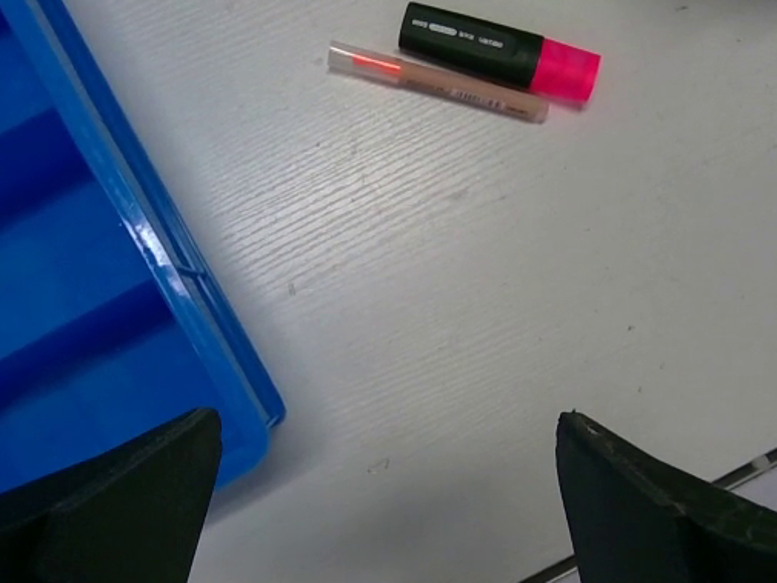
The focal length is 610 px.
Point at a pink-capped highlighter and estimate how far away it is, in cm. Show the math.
Pixel: (513, 57)
Endpoints: (404, 24), (594, 81)
Apparent span = sqrt((594 - 404)^2 + (81 - 24)^2) = 198 px
True span ≈ 10.3 cm
Distance from the camera = focal length * true span / apparent span = 610 * 10.3 / 198 = 31.7 cm
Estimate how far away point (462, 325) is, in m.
0.330
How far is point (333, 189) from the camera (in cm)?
32.3
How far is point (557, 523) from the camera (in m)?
0.339
